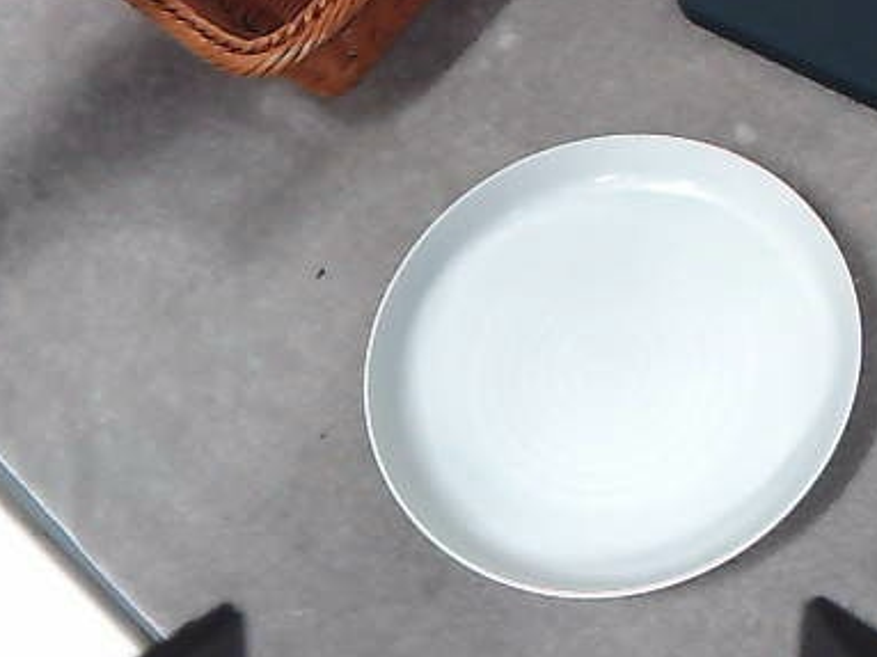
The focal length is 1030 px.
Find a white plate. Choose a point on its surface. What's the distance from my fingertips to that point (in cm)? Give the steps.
Where the fingertips would meet: pixel (530, 633), depth ≈ 12.3 cm
White plate: pixel (612, 355), depth ≈ 39.3 cm
Ahead = object depth − fingertip depth = 39.3 − 12.3 = 27.0 cm
Right of the fingertips ≈ 3.3 cm
Down from the fingertips ≈ -4.1 cm
Distance = √(ahead² + right² + down²) = √(27.0² + 3.3² + (-4.1)²) = 27.5 cm
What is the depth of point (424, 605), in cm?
38.1
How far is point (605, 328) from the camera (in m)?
0.40
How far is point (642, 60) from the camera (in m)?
0.45
